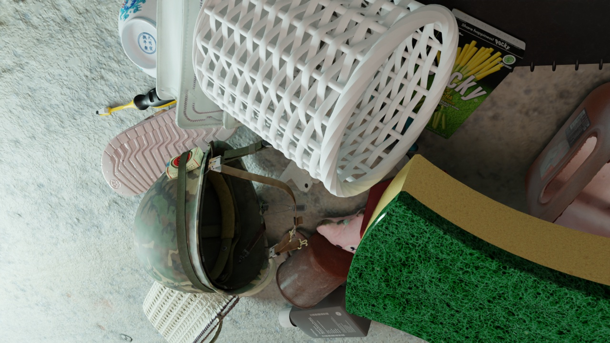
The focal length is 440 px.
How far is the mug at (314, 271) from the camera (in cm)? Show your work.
Endpoints: (287, 301), (343, 249)
True size ≈ 12.4 cm
Size in the image = sqrt((343 - 287)^2 + (301 - 249)^2) = 76 px
Depth = focal length * true size / size in the image = 440 * 12.4 / 76 = 71.8 cm
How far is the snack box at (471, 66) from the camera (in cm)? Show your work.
Endpoints: (490, 24), (438, 135)
True size ≈ 13.6 cm
Size in the image = sqrt((490 - 438)^2 + (135 - 24)^2) = 123 px
Depth = focal length * true size / size in the image = 440 * 13.6 / 123 = 48.7 cm
